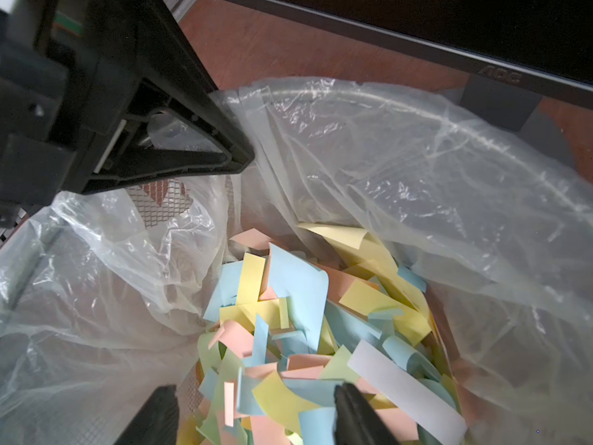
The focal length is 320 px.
Input: Would the gripper still be short of the yellow note located at (254, 263) after advancing 10 inches in the direction it points?
Output: nope
Input: Left/right offset of the blue sticky note located at (318, 420) with respect to the end effector? Round it. Reply in plain English.
Output: Something like 1 inch to the right.
Input: aligned with the yellow note located at (254, 263) within 0.6 inches?
Output: nope
